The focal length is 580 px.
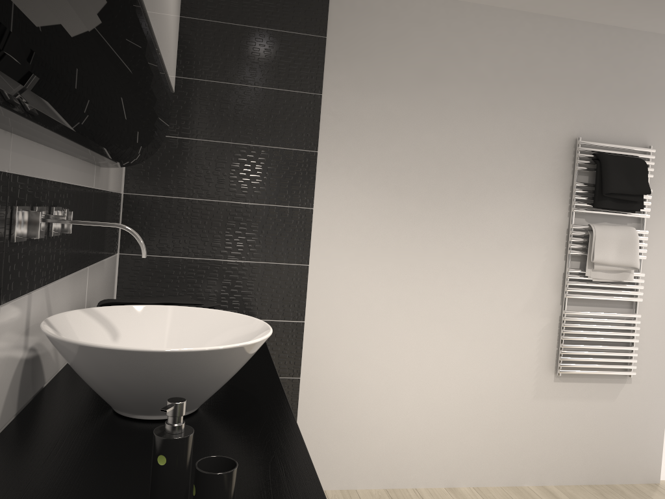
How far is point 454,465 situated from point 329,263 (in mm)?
1270

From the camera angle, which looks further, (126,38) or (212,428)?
(212,428)

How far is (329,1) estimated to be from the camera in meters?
2.81

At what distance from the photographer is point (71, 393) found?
1.53 metres

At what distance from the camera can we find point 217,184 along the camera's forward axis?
2734 mm

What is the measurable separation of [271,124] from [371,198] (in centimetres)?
61

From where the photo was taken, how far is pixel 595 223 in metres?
3.15

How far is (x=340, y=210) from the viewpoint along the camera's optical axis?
2.86 m

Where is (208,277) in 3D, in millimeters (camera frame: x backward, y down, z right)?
(-2740, 225, -589)

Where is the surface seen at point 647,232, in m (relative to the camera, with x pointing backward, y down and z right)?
(-3.17, 0.01, 1.73)

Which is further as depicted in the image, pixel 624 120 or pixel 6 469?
pixel 624 120

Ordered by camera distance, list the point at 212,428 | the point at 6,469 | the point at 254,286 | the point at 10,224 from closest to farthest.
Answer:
the point at 6,469
the point at 10,224
the point at 212,428
the point at 254,286

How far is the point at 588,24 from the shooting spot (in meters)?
3.10

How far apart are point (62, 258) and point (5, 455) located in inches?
26.0

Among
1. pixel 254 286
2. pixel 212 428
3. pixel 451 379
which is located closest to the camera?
pixel 212 428

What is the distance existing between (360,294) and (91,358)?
1.80m

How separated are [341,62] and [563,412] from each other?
222cm

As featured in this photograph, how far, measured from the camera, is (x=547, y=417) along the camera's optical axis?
3.13m

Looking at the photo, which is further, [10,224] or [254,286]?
[254,286]

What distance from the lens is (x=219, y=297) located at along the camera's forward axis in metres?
2.75

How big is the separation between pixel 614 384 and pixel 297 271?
6.25ft

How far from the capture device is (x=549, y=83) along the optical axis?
307 cm

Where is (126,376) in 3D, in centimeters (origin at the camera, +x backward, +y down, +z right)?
(-124, 32, -45)
